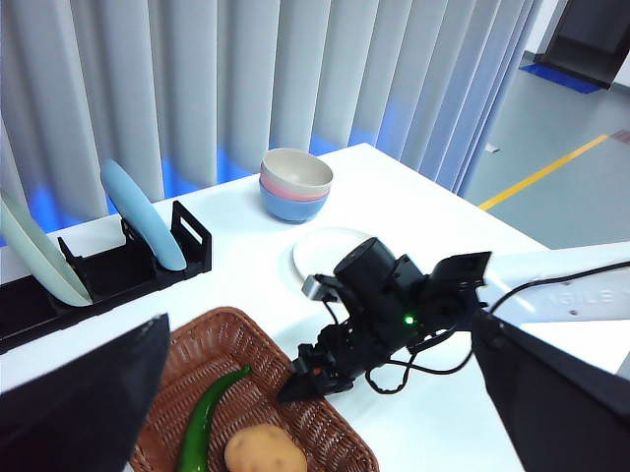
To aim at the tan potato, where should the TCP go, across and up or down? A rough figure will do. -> left 64 millimetres, down 300 millimetres
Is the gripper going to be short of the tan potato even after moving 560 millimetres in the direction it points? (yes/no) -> no
